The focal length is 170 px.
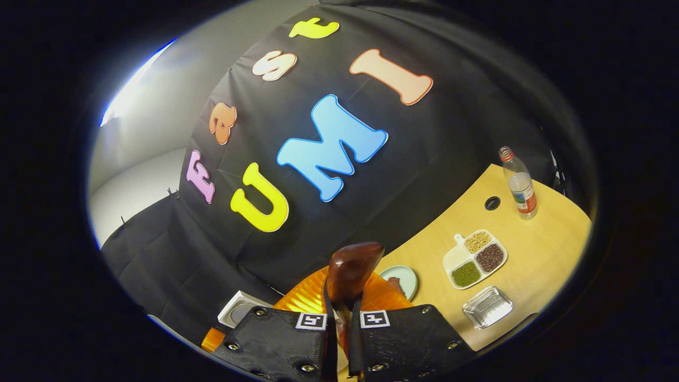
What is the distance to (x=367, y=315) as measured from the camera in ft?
0.197

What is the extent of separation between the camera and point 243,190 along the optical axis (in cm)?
70.5

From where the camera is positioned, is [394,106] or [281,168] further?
[281,168]

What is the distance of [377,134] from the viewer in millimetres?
546

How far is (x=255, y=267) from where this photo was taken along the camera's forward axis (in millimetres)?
751

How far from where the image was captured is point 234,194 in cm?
70.4

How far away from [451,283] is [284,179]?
27.94 inches

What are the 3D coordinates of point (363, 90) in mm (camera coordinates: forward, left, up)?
(492, -82, 415)

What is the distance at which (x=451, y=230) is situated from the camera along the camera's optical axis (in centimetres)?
46.4

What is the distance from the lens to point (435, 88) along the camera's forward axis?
0.427m

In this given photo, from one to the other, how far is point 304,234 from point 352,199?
28.8 centimetres

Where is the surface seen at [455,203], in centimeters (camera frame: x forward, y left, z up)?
(53.3, -43.0, -3.9)

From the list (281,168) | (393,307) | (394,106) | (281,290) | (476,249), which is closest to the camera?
(393,307)

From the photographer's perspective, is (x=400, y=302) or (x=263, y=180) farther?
(x=263, y=180)

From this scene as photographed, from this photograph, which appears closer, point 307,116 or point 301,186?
point 307,116

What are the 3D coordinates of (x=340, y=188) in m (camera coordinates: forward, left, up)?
(0.638, -0.001, 0.027)

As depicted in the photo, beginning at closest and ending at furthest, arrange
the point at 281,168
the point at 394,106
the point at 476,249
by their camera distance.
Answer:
the point at 476,249, the point at 394,106, the point at 281,168

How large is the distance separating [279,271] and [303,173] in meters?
0.595

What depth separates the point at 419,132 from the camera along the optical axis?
0.509m

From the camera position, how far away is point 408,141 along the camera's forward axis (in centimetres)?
52.9

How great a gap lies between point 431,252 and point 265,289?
2.812ft

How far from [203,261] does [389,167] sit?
1.124 meters

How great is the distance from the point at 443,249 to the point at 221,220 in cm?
96.8
